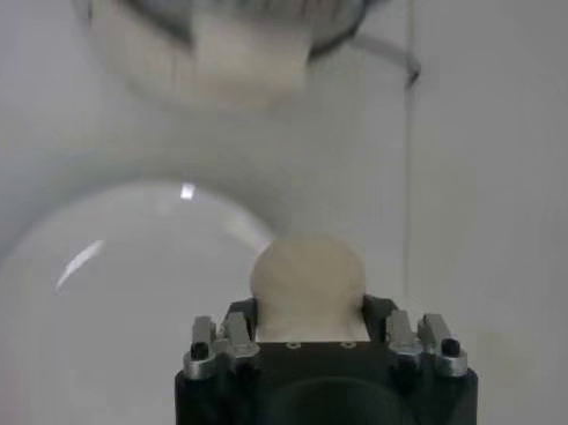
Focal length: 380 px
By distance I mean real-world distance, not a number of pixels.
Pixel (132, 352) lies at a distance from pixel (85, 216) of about 14 cm.
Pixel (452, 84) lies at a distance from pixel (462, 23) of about 11 cm.
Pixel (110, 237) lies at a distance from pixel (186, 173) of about 10 cm.
